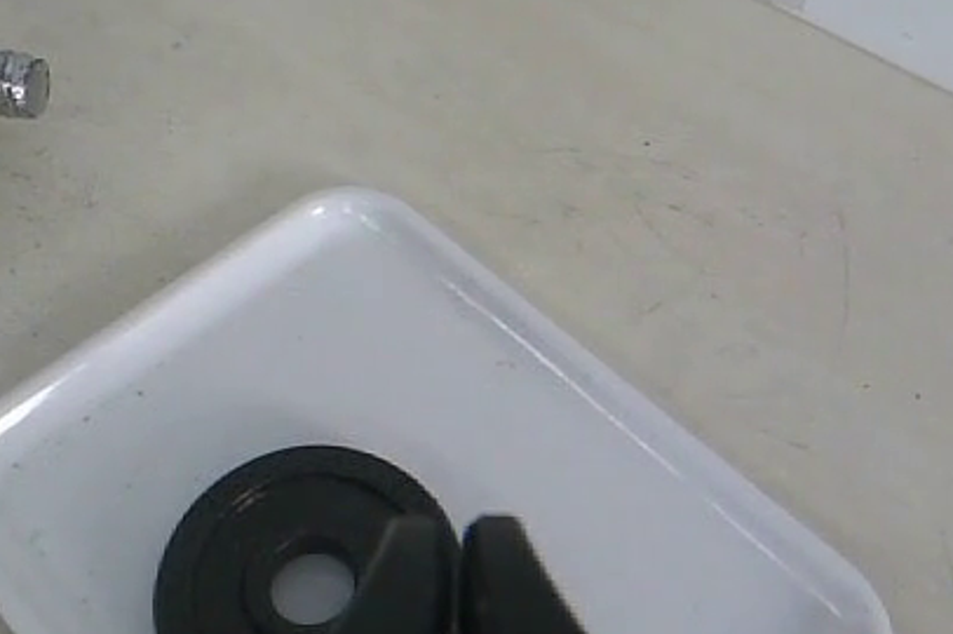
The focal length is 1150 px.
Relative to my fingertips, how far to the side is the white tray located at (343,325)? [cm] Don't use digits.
Left four centimetres.
